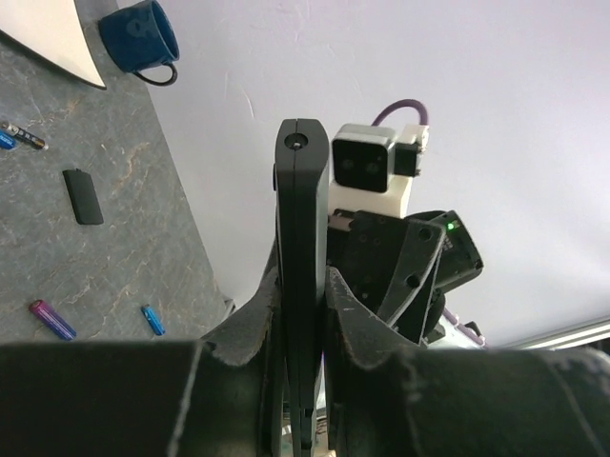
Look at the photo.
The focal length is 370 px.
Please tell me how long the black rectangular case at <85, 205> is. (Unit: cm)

It measures roughly 6.0 cm.

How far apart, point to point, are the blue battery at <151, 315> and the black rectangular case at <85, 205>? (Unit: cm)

It comes to 14.8 cm.

